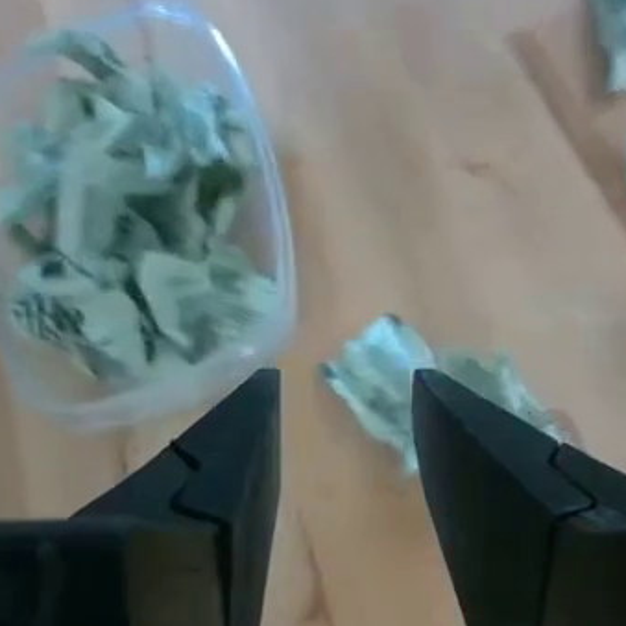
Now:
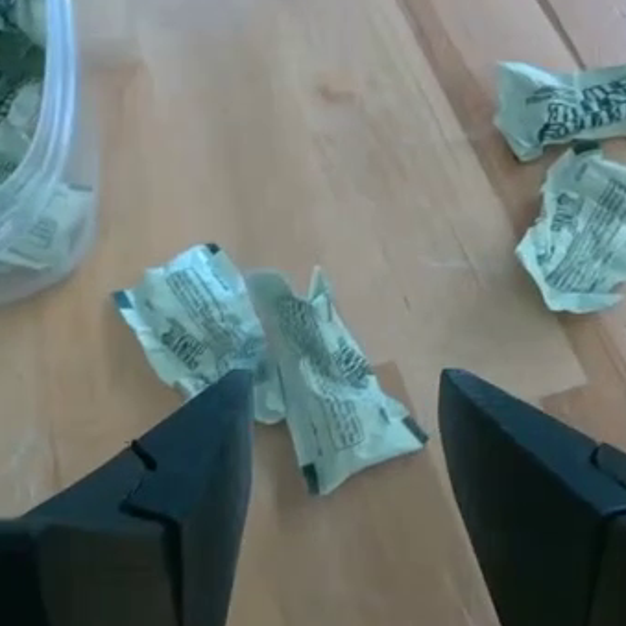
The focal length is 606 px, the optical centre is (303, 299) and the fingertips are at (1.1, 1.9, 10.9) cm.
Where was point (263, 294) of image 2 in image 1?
[452, 364]
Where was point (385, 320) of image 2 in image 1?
[552, 372]
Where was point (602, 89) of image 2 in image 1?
out of view
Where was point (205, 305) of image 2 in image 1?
[400, 373]
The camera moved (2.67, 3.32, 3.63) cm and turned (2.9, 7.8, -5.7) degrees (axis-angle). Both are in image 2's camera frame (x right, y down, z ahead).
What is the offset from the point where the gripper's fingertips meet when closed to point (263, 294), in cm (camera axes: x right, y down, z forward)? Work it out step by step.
Match in image 1: (452, 364)
Lens distortion: small
Corrected for the turn = (452, 364) rotated by (-2.9, -7.8, 5.7) degrees = (359, 404)
Parallax in y = 404 − 294 = 110 px
Pixels from centre = 404 − 299 = 105 px
Depth = (focal length × move down − pixels from centre × move ahead) ÷ parallax = (606 × 3.32 − 105 × 3.63) ÷ 110 = (2011.92 − 381.15) ÷ 110 = 1630.77 ÷ 110 = 14.8 cm
Right of the camera = (x − centre x) × depth ÷ focal length = (263 − 303) × 14.8 ÷ 606 = -1.0 cm
Down from the camera = (y − centre y) × depth ÷ focal length = (294 − 299) × 14.8 ÷ 606 = -0.1 cm
Offset = (right, down, depth) − fingertips = (-1.0, -0.1, 14.8) − (1.1, 1.9, 10.9) = (-2.1, -2.0, 3.9) cm
Would closing now pinch that exact spot? no
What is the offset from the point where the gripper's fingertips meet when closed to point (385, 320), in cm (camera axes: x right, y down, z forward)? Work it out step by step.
Match in image 1: (552, 372)
Lens distortion: small
Corrected for the turn = (552, 372) rotated by (-2.9, -7.8, 5.7) degrees = (452, 419)
Parallax in y = 419 − 320 = 99 px
Pixels from centre = 419 − 299 = 120 px
Depth = (focal length × move down − pixels from centre × move ahead) ÷ parallax = (606 × 3.32 − 120 × 3.63) ÷ 99 = (2011.92 − 435.6) ÷ 99 = 1576.32 ÷ 99 = 15.9 cm
Right of the camera = (x − centre x) × depth ÷ focal length = (385 − 303) × 15.9 ÷ 606 = 2.2 cm
Down from the camera = (y − centre y) × depth ÷ focal length = (320 − 299) × 15.9 ÷ 606 = 0.6 cm
Offset = (right, down, depth) − fingertips = (2.2, 0.6, 15.9) − (1.1, 1.9, 10.9) = (1.1, -1.3, 5.0) cm
Would closing now pinch that exact spot? no
